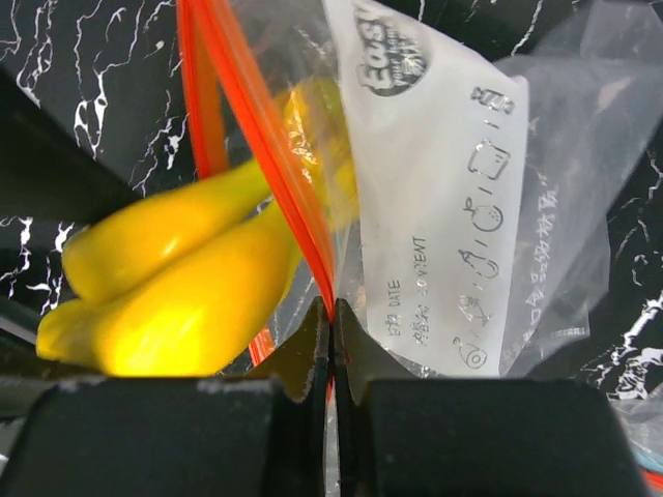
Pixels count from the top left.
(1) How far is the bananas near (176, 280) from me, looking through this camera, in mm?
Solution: Approximately 129 mm
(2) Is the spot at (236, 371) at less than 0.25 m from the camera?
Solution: No
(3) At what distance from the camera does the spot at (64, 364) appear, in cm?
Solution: Approximately 11.3 cm
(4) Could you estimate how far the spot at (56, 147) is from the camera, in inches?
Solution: Approximately 5.2 in
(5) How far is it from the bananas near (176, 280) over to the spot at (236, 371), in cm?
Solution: Approximately 23.4 cm
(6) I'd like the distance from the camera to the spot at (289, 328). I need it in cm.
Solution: Approximately 33.6 cm
